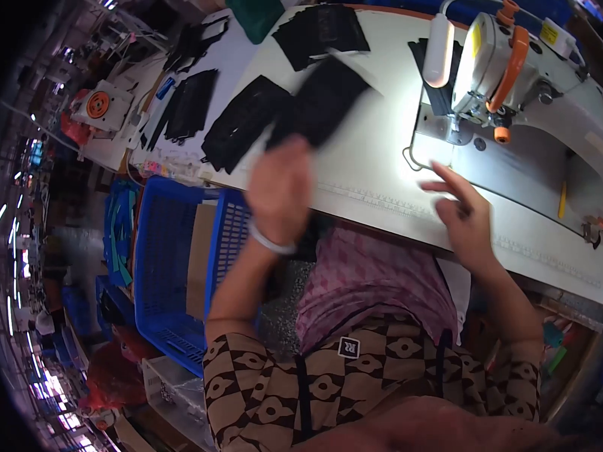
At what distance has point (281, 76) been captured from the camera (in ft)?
1.309

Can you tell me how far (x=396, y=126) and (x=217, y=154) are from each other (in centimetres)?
32.9

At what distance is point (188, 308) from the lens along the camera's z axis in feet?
3.060

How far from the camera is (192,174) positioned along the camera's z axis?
493 millimetres

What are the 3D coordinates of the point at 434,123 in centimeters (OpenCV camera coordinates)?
(21.4, -17.1, 30.8)

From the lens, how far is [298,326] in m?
0.539

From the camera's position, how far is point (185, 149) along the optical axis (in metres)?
0.507

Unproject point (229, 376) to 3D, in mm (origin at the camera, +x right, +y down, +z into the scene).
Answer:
(-88, 170, 214)

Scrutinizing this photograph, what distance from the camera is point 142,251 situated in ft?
2.360

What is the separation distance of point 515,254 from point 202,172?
0.601m

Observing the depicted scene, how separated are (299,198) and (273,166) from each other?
0.045 meters

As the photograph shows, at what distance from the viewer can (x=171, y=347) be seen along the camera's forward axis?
27.89 inches

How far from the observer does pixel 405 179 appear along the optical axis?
322 millimetres

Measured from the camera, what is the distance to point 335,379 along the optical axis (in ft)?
0.703

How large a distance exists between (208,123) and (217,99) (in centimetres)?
7.0

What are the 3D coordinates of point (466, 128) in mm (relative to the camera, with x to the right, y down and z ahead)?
(269, -167, 288)

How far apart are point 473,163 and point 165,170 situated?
69.1 cm
